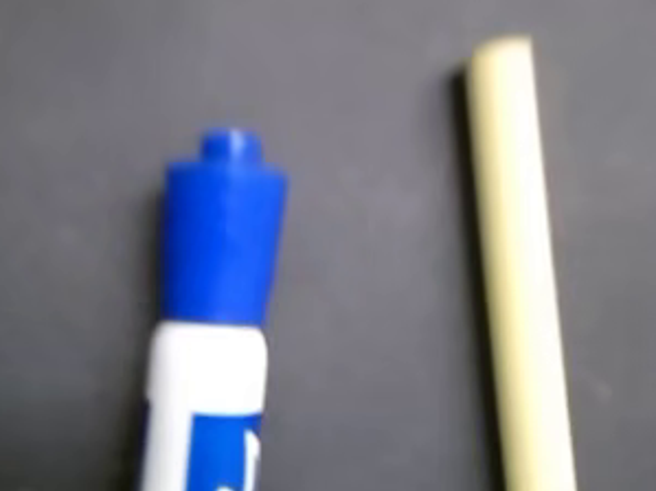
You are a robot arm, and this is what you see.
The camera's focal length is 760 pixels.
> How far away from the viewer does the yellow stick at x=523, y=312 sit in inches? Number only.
4.6
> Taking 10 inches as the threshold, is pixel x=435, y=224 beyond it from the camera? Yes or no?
No
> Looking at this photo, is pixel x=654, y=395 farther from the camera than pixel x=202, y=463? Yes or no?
Yes
